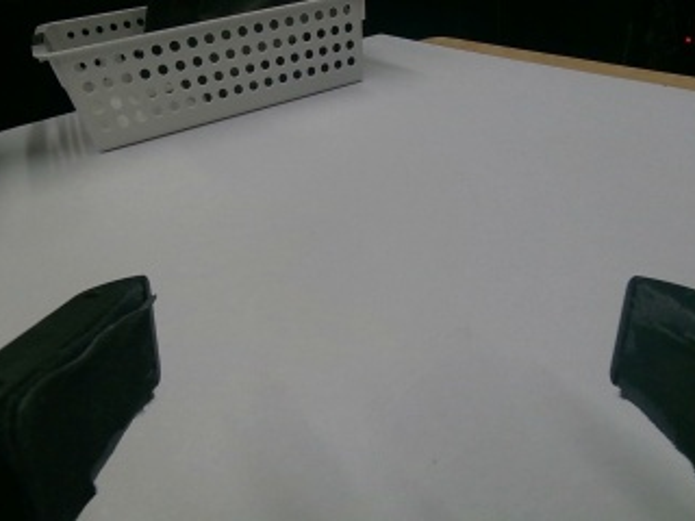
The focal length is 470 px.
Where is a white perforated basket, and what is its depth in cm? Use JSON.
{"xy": [211, 66], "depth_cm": 40.3}
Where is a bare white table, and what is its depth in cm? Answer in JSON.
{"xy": [450, 250], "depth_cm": 23.7}
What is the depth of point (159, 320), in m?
0.214
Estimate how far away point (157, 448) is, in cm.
16.1
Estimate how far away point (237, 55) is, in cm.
40.9
